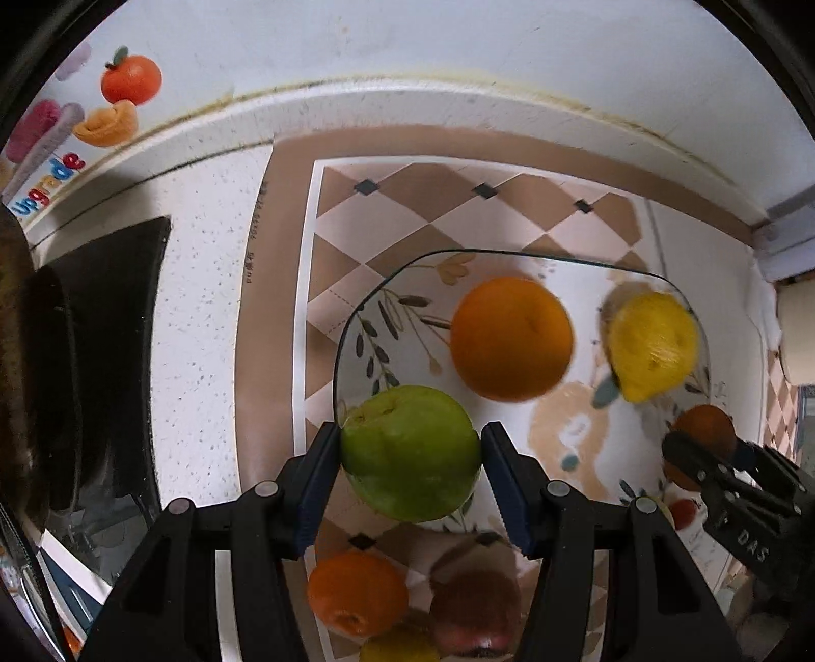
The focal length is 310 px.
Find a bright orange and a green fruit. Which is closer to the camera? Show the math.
Bright orange: at (510, 329), depth ≈ 13.1 cm
Green fruit: at (411, 446), depth ≈ 9.6 cm
Depths: 9.6 < 13.1
Answer: green fruit
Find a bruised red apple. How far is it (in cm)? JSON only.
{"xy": [473, 610], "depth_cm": 16.9}
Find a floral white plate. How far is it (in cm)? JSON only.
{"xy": [592, 440], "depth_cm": 17.6}
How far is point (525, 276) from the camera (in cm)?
17.2
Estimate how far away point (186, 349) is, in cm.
18.4
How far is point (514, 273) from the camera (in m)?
0.171
